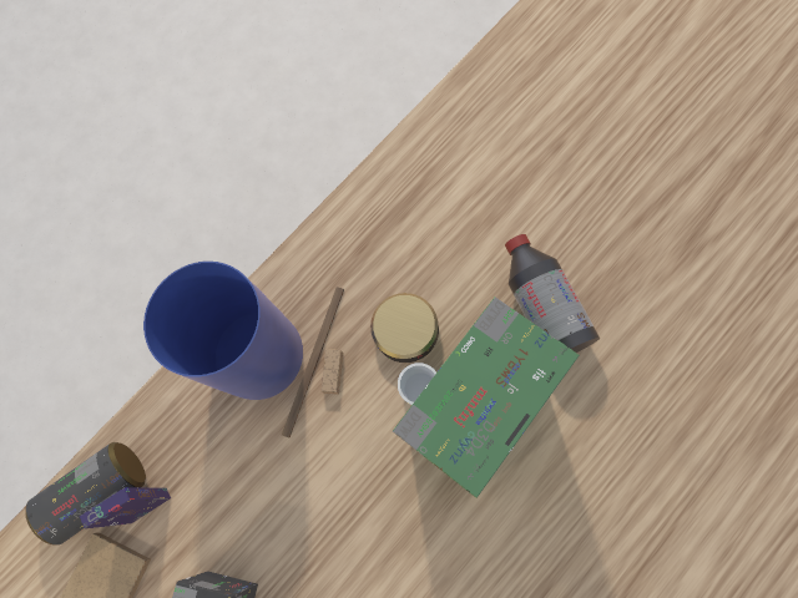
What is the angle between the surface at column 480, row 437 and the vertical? 90°.
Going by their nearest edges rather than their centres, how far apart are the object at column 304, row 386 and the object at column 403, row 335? 54 millimeters.
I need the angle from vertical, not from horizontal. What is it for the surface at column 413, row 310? 90°.
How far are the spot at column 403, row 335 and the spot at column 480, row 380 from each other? 223 millimeters.
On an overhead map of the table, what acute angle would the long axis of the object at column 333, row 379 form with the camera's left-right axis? 85°.
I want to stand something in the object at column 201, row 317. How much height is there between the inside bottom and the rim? 190 millimeters.
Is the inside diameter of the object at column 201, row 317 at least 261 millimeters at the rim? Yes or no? No.
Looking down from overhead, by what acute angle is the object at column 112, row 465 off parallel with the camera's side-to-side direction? 35°.
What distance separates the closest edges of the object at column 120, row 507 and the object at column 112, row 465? 8 millimeters.
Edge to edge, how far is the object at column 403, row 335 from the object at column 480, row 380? 51 millimeters.
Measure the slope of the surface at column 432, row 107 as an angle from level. 0°.
